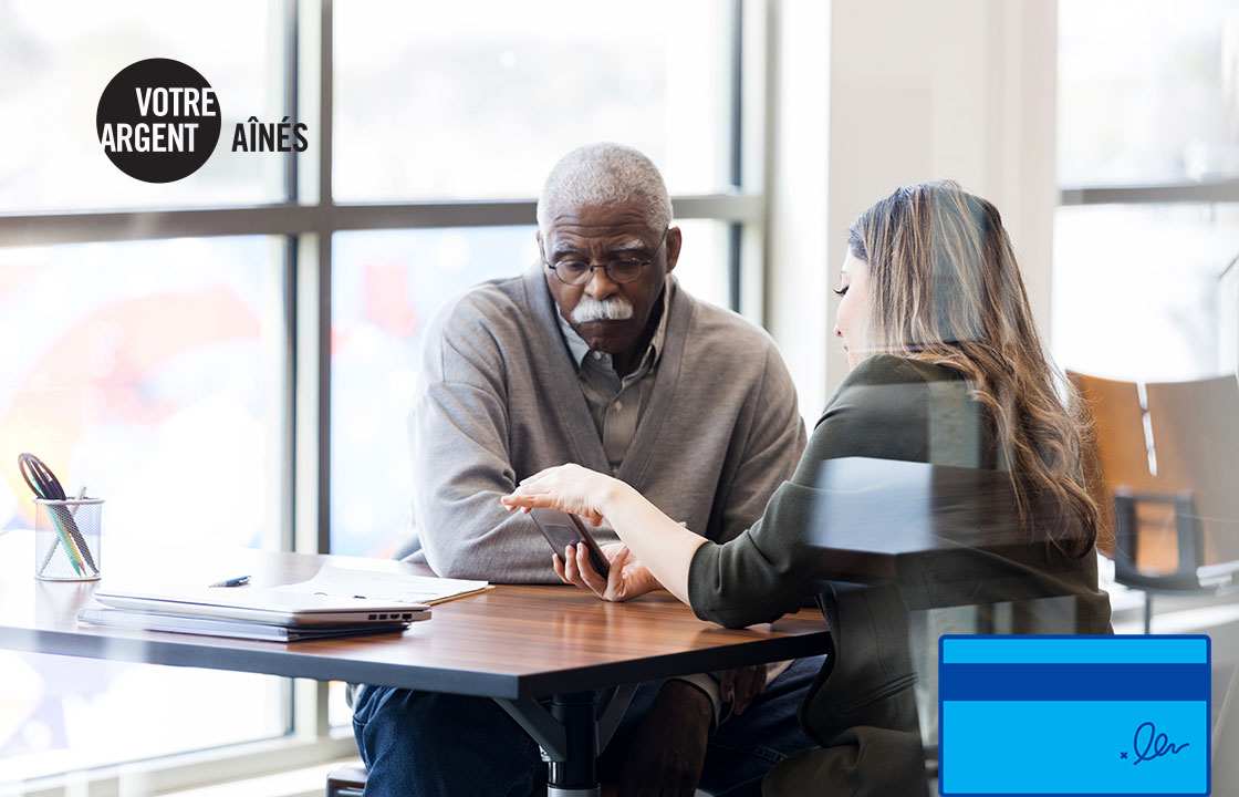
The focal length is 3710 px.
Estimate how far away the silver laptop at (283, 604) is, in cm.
365.3
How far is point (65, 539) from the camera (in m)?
3.900
